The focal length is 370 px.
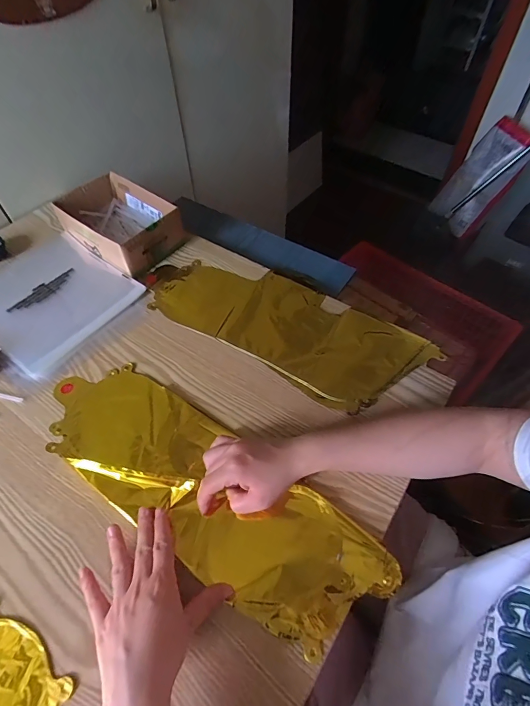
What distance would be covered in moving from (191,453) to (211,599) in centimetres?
14.9

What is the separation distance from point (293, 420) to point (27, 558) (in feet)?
1.039

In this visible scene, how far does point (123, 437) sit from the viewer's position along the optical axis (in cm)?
45.1

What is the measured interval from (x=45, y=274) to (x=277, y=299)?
0.387 metres

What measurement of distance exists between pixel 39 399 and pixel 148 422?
0.155 metres

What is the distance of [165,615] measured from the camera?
0.313 metres

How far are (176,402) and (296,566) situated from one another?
9.12 inches

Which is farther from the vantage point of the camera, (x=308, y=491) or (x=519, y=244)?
(x=519, y=244)

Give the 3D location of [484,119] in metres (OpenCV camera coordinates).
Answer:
(1.251, -1.329, 2.124)

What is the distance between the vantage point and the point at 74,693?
31.9 centimetres

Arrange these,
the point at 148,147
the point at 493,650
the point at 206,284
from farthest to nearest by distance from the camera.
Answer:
the point at 148,147 → the point at 206,284 → the point at 493,650

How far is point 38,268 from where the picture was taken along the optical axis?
62.5 cm

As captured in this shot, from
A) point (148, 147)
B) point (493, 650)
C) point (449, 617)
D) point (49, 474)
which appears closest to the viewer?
point (493, 650)

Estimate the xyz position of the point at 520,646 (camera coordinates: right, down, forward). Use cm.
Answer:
(18.4, 21.1, 26.8)

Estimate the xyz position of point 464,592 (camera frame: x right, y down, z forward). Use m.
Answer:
(0.204, 0.245, 0.381)

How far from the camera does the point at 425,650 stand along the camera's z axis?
1.272ft

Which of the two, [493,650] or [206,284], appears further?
[206,284]

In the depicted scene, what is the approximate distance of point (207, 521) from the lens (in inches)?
15.77

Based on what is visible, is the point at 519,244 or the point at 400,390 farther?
the point at 519,244

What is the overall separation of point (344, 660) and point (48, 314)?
1.998 feet

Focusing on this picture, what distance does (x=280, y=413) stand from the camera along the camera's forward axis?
0.473 m

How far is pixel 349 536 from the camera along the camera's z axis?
0.378m

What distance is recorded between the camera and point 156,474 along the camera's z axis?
1.356ft
